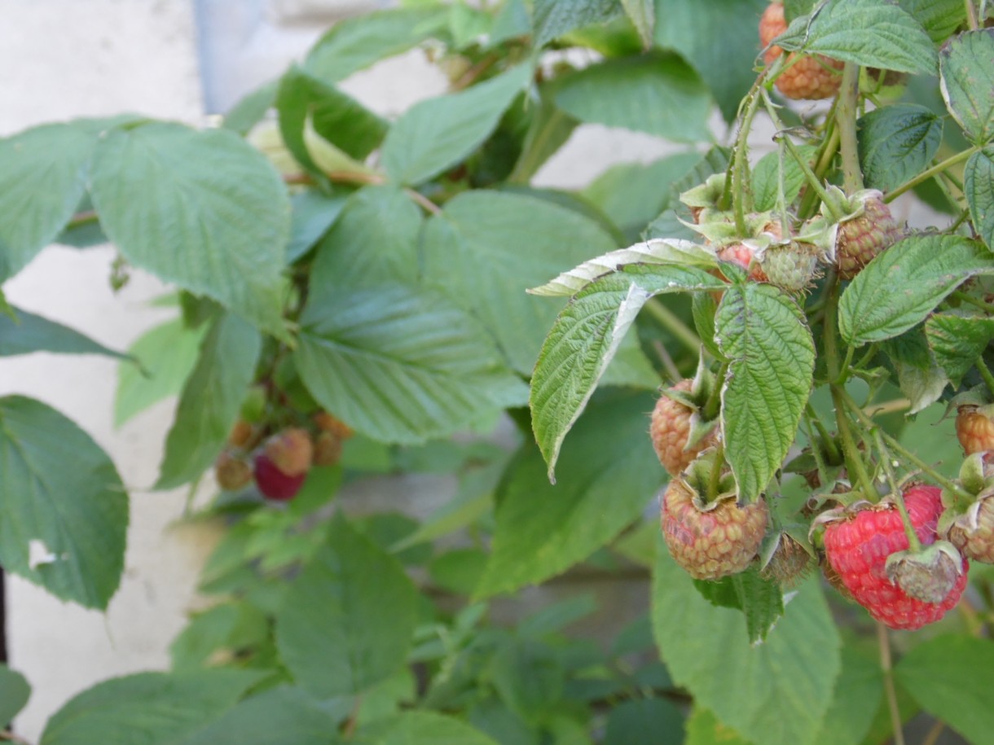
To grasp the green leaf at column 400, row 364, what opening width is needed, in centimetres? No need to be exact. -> about 4 centimetres
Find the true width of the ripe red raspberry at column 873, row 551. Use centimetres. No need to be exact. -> about 2 centimetres
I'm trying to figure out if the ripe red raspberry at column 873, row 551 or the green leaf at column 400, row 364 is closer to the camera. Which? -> the ripe red raspberry
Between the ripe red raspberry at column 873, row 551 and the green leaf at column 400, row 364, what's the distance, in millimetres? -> about 197 millimetres
